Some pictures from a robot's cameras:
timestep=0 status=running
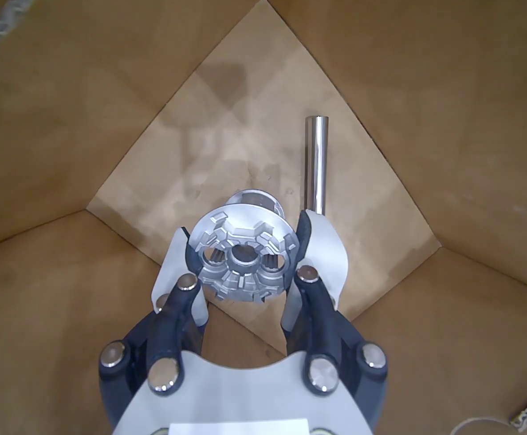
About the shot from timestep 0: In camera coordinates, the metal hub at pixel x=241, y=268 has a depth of 11.5 cm.
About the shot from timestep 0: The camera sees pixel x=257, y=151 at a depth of 19.3 cm.
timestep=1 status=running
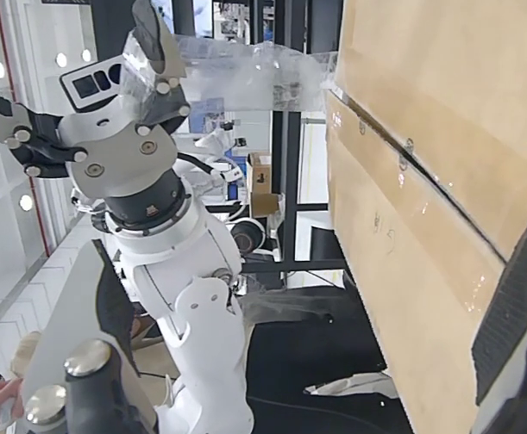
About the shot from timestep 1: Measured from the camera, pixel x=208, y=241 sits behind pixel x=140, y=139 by 9.9 cm.
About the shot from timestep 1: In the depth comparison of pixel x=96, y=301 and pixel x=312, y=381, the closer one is pixel x=96, y=301.
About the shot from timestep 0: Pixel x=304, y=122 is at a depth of 19.1 cm.
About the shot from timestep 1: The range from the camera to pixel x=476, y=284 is 13.6 cm.
